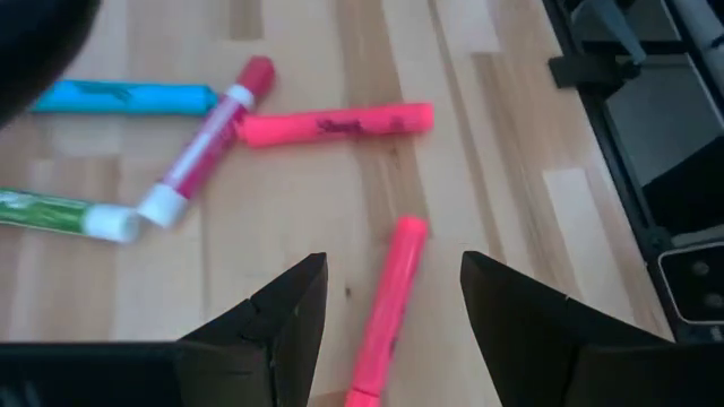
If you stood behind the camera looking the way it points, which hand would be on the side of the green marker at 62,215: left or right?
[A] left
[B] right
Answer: [A] left
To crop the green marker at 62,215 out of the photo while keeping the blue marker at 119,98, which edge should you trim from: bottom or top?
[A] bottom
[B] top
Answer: [A] bottom
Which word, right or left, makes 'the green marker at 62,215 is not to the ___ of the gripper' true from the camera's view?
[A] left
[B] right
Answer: [B] right
